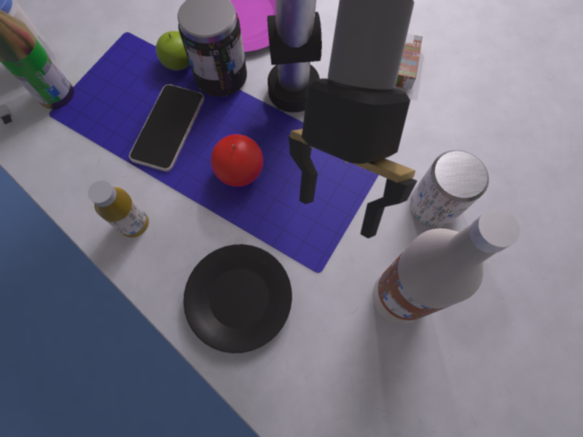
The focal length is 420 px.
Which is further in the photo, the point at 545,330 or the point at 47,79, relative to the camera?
the point at 47,79

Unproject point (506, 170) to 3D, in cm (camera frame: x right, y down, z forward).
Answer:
(33.7, -7.6, 65.6)

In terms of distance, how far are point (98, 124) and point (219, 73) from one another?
22.1cm

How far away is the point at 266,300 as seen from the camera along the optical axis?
583 millimetres

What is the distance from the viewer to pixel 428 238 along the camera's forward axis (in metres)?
0.402

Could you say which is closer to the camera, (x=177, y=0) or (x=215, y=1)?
(x=215, y=1)

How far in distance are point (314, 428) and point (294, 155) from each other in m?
0.366

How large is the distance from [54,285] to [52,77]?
88.2 cm

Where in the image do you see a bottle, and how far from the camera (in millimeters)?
(442,267), 373 millimeters

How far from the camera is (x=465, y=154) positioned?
54.2 centimetres

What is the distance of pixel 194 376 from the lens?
1225 mm

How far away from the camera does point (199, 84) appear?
68.5cm

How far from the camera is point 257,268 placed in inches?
23.41

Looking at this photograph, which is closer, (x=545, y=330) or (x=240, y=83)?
(x=545, y=330)

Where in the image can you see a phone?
[167,127]

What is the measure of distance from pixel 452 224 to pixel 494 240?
337 mm

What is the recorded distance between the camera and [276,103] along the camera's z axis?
682 mm

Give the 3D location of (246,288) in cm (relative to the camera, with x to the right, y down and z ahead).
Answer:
(-6.3, 9.8, 58.9)

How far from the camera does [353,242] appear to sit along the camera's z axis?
61.6cm

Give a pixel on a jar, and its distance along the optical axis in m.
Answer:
(213, 45), 0.589 m

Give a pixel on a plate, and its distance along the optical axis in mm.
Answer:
[237, 298], 583 mm
